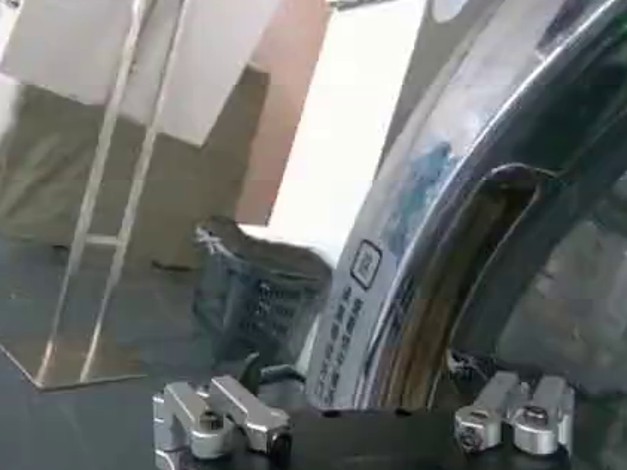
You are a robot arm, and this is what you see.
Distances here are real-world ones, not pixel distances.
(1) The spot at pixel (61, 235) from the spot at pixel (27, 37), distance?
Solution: 5.5 feet.
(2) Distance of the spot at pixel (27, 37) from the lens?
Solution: 3.8 feet.
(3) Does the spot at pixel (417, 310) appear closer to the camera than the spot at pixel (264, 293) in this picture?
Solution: Yes.
